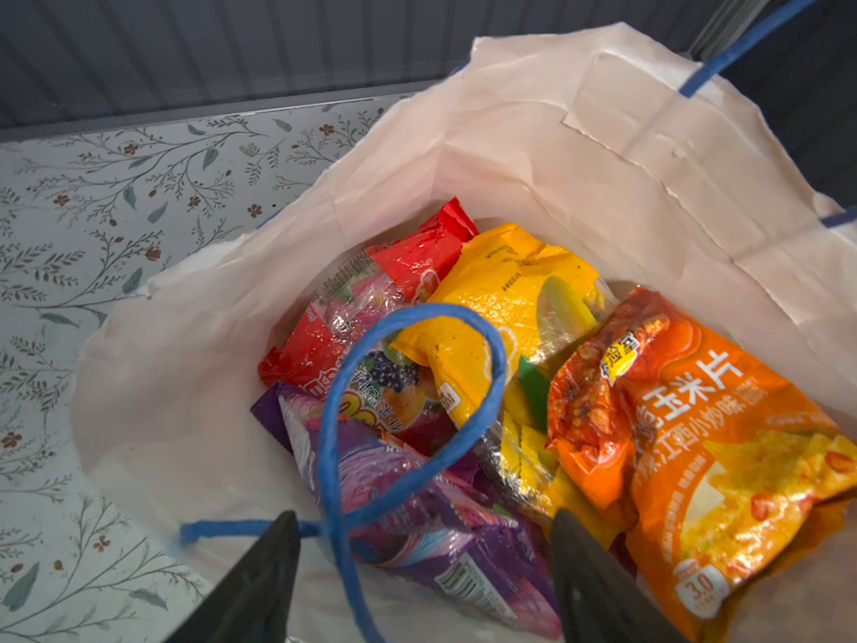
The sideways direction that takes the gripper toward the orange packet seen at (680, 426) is right.
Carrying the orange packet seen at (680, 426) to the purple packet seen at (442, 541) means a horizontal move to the left in the frame.
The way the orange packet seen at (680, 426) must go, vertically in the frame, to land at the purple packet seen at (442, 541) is down.
